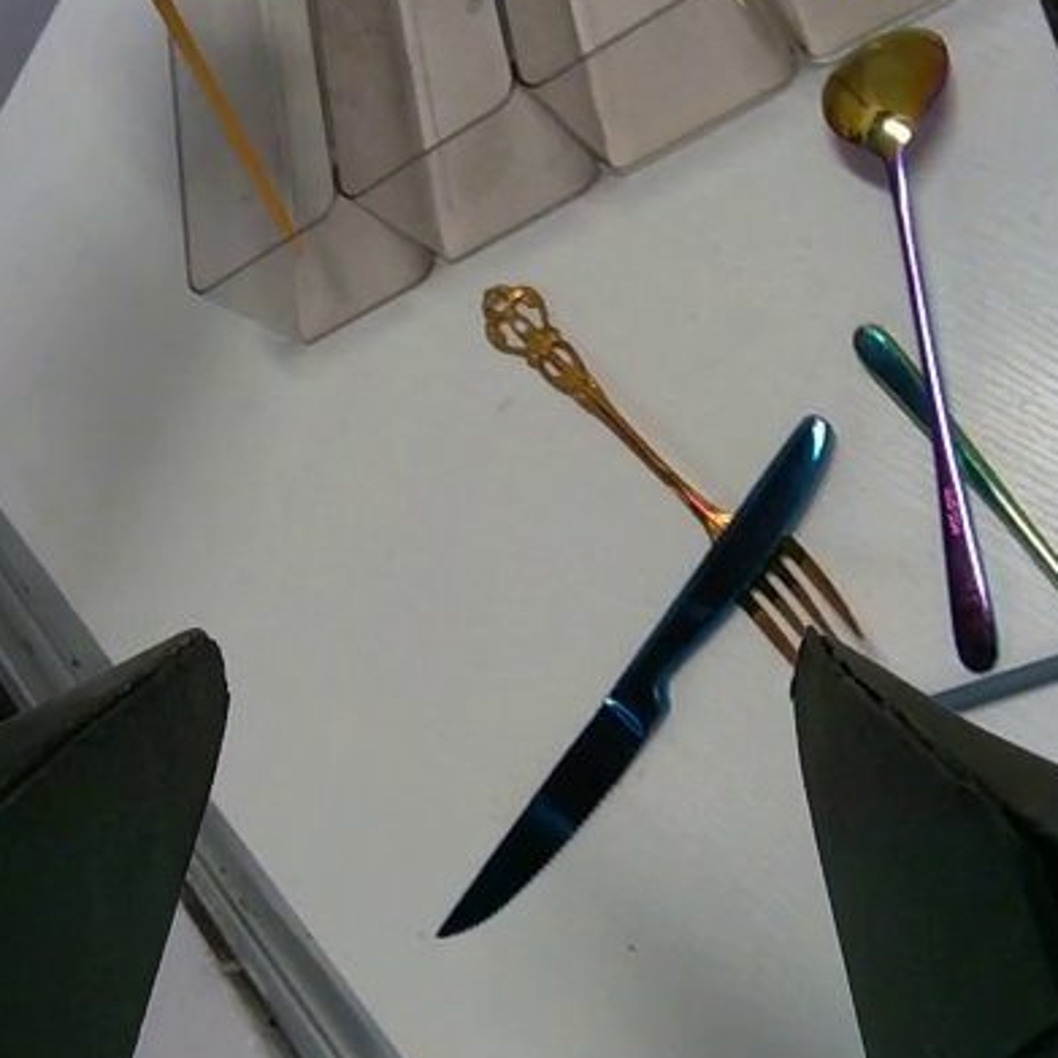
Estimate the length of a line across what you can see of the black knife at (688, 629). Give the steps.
Physical span ≈ 20.0 cm
Opposite edges: (478, 925), (830, 431)
Apparent span = √((830 - 478)² + (925 - 431)²) = 607 px
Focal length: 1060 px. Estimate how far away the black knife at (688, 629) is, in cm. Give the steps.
Distance from the camera = focal length · physical span / apparent span = 1060 · 20.0 / 607 = 34.9 cm
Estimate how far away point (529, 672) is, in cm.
36.9
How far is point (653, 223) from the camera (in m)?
0.377
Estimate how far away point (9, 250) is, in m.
0.608
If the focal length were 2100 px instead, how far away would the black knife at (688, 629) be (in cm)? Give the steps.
Distance from the camera = focal length · physical span / apparent span = 2100 · 20.0 / 607 = 69.2 cm
